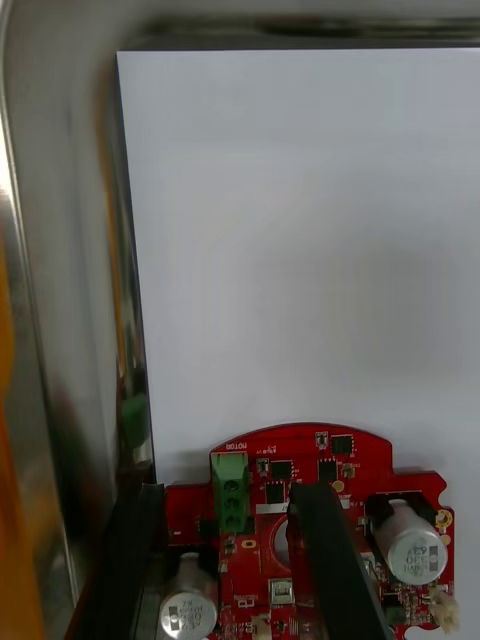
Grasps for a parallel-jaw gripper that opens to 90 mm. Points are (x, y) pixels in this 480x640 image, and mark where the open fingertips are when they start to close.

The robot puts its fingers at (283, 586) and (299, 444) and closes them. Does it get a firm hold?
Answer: No

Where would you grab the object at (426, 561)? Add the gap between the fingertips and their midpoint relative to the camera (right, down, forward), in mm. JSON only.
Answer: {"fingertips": [[333, 535], [468, 539]], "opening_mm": 39, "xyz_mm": [50, 66, 113]}

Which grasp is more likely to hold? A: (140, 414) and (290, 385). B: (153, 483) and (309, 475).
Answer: B

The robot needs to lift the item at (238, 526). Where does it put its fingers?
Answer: [[176, 485], [286, 482]]

